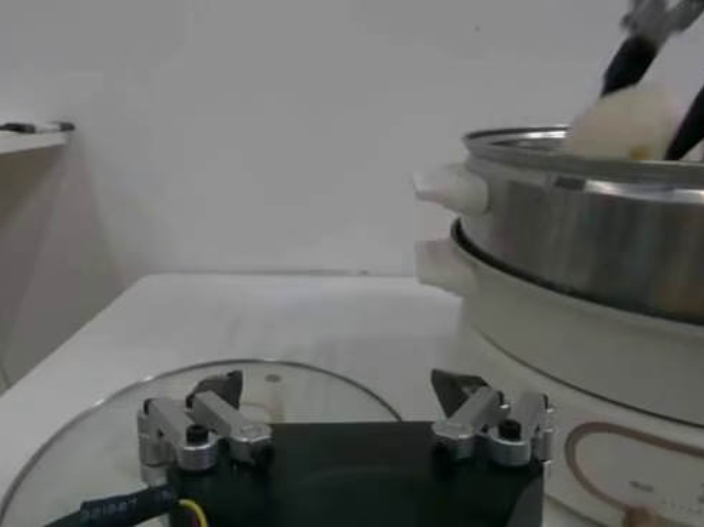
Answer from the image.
The spot at <56, 447> is how far from the camera? A rough figure will do. Don't use digits.
Answer: Thirteen inches
How far is the baozi at <625, 122> located from the spot at <528, 277>? A rough figure will do. Don't use digits.
Answer: Four inches
Of the two, the baozi at <625, 122> and the spot at <625, 178>, which one is farther back?
Answer: The baozi at <625, 122>
In this image, which is closer: the spot at <666, 219> or the spot at <528, 277>?
Answer: The spot at <666, 219>
How far away from the viewer does the spot at <628, 351> sit? A rough figure will do. Don't use digits.
Answer: Ten inches
Is the spot at <546, 209> nearer to the camera than the spot at <300, 176>, or the other way round?
Answer: The spot at <546, 209>
